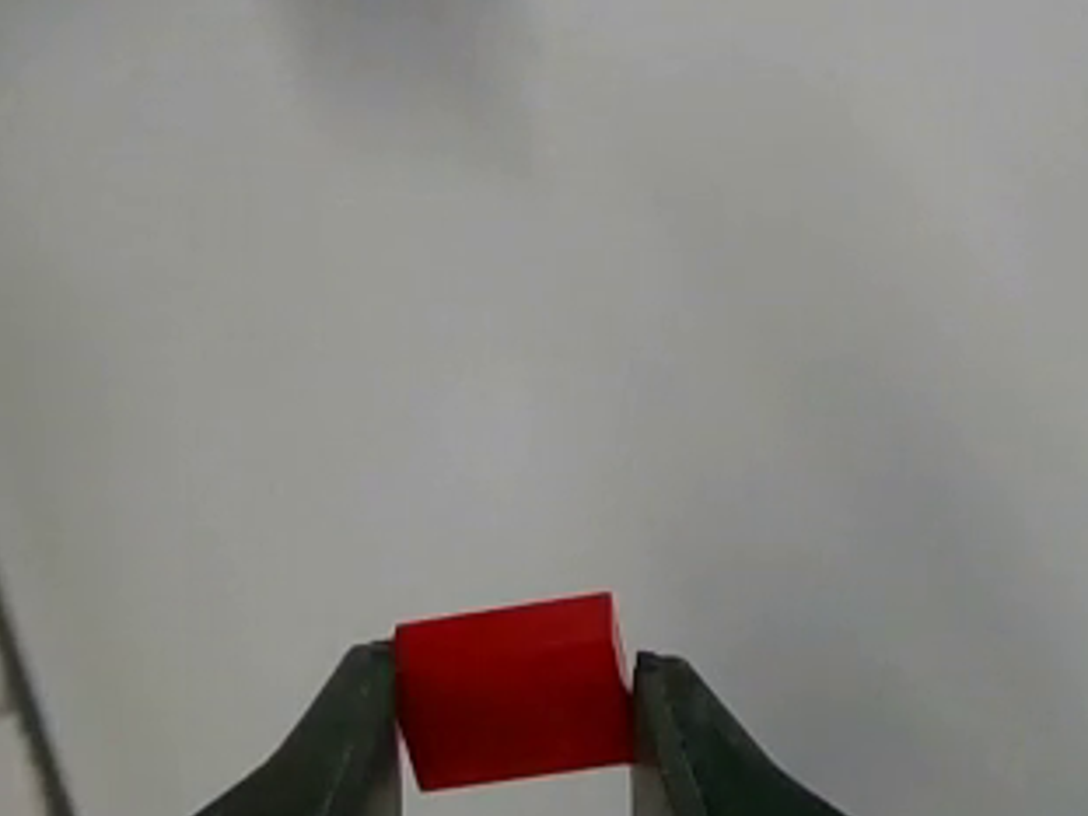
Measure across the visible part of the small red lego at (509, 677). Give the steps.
Actual size ≈ 1.8 cm
Opposite edges: (499, 611), (525, 777)
Size in pixels = √((525 − 499)² + (777 − 611)²) = 168 px
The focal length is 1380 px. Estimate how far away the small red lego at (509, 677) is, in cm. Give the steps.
Distance = focal length × actual size ÷ size in pixels = 1380 × 1.8 ÷ 168 = 14.8 cm
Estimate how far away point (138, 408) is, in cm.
47.9
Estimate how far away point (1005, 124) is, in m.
0.369
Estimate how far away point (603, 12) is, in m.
0.432
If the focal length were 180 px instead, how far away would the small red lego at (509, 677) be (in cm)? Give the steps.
Distance = focal length × actual size ÷ size in pixels = 180 × 1.8 ÷ 168 = 1.9 cm
